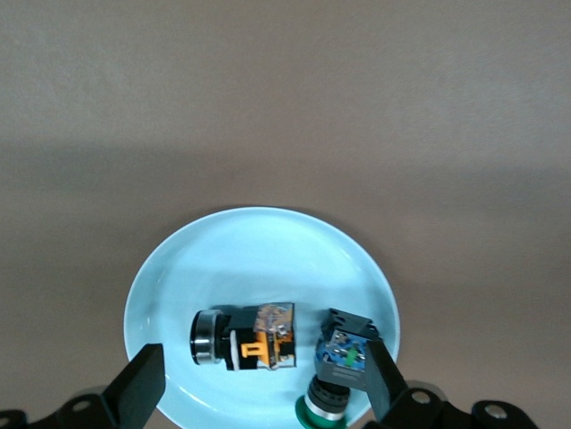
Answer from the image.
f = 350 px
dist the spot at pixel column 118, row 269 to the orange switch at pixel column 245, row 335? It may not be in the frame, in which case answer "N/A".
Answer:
It's about 4.1 inches.
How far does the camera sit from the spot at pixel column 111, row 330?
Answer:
About 10.1 inches.
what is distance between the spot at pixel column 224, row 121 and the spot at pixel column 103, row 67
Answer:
Roughly 3.2 inches.
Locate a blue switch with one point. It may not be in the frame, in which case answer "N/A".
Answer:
column 339, row 367
